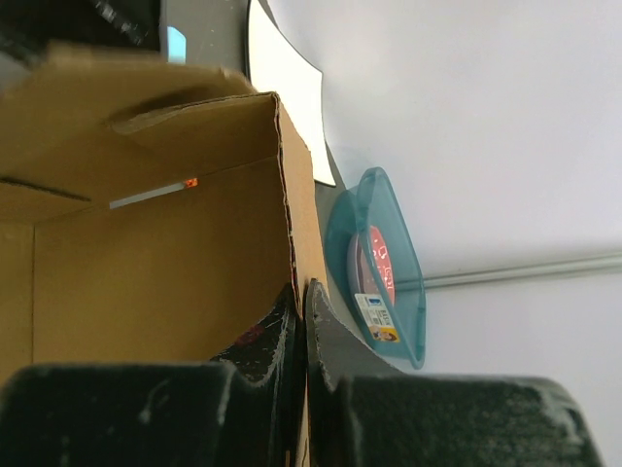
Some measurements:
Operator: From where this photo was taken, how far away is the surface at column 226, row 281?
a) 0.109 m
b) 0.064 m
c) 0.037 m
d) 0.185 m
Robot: d) 0.185 m
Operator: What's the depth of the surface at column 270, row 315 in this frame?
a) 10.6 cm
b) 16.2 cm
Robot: a) 10.6 cm
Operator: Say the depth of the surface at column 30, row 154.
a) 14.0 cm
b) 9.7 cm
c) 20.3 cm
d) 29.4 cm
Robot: a) 14.0 cm
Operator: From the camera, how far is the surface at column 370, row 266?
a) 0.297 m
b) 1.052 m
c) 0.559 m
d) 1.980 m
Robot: c) 0.559 m
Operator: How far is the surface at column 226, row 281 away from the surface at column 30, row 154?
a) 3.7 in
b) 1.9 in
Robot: a) 3.7 in
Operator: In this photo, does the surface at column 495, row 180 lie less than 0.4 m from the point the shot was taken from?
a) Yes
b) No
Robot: b) No
